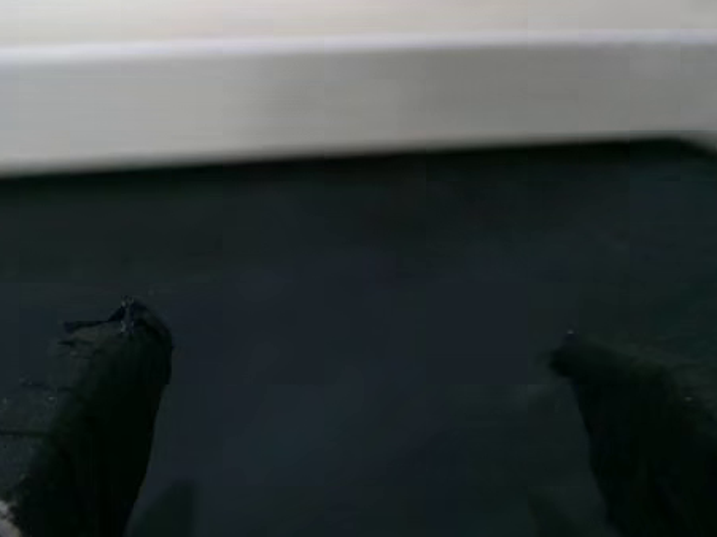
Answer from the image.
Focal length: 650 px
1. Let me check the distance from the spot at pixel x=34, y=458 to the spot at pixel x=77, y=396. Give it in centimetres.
About 0.9 centimetres
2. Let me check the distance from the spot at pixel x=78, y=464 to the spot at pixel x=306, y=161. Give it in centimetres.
About 13.5 centimetres
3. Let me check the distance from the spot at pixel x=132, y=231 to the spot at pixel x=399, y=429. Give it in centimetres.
About 8.8 centimetres
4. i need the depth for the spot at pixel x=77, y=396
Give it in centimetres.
About 7.1 centimetres
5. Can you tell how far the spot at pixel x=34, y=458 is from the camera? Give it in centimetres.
About 6.3 centimetres
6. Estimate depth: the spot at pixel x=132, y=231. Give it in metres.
About 0.171 metres
